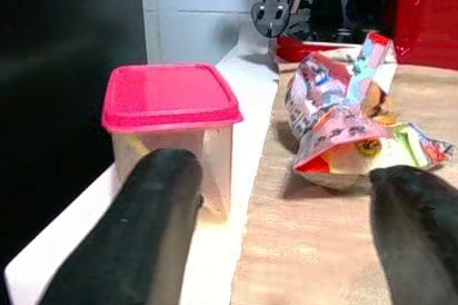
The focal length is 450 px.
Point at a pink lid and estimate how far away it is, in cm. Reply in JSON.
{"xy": [186, 87], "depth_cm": 23.3}
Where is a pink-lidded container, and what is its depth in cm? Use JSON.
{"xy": [158, 106], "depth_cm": 20.5}
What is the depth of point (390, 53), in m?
0.459
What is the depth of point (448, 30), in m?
0.455
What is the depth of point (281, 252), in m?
0.207
